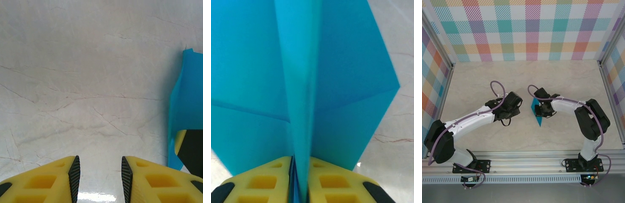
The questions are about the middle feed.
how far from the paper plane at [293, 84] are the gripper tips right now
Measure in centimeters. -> 4.5 cm
